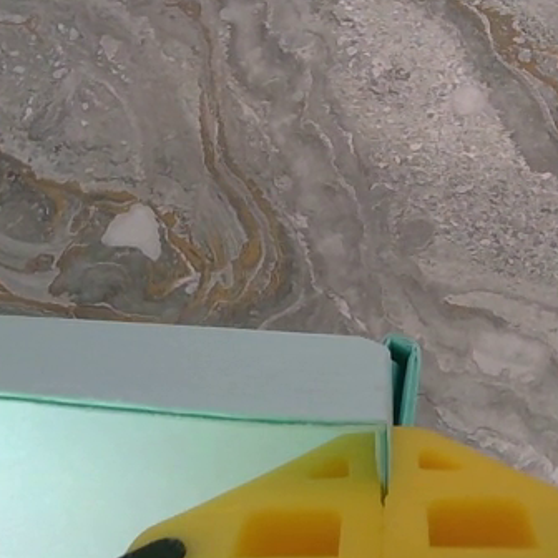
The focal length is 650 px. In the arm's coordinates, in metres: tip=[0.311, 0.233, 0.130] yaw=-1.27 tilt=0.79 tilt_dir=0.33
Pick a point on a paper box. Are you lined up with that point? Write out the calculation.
Paper box: pixel (92, 437)
Going straight down, the gripper lands at: (393, 460)
Error right in the image ~ -0.045 m
Error up in the image ~ 0.004 m
Image right, in the arm's axes = (cos(yaw), sin(yaw)) = (cos(-1.27), sin(-1.27)) = (0.296, -0.955)
Image up, in the arm's axes = (-sin(yaw), cos(yaw)) = (0.955, 0.296)
Move = error right * image right + error up * image up = -0.045 * (0.296, -0.955) + 0.004 * (0.955, 0.296) = (-0.009, 0.044) m
Target = tip + move = (0.311, 0.233) + (-0.009, 0.044) = (0.302, 0.277) m
Length of the move = sqrt((-0.009)**2 + 0.044**2) = 0.045 m
Lined up (within 0.02 m)? 0.045 >= 0.02, so no
